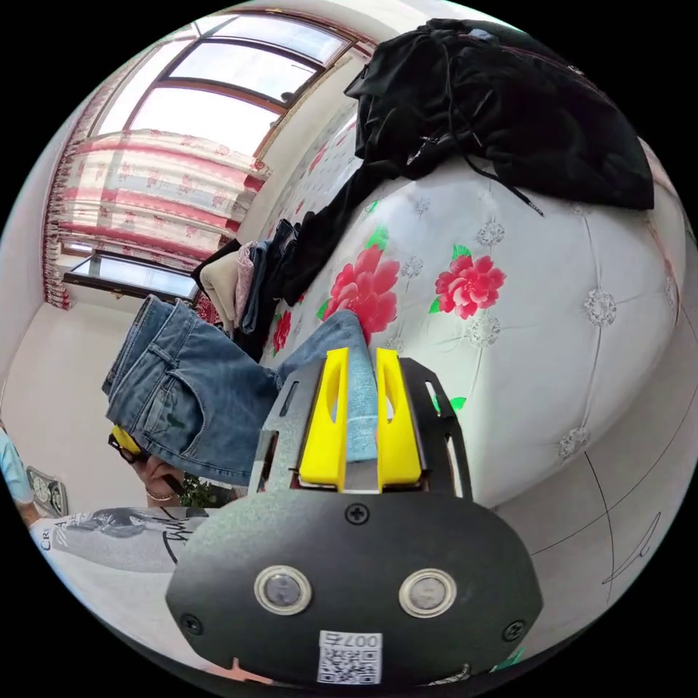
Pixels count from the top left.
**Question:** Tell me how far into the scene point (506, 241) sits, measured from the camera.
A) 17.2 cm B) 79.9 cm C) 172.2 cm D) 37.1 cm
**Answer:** A

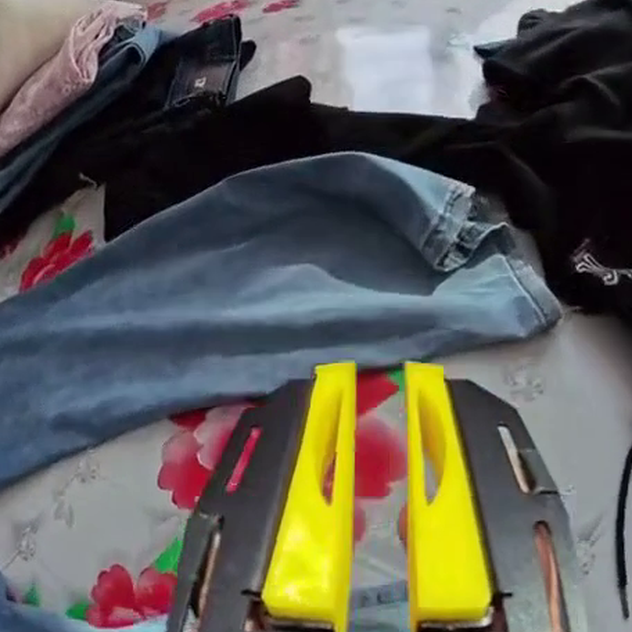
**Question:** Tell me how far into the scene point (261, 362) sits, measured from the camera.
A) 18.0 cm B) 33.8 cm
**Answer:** B

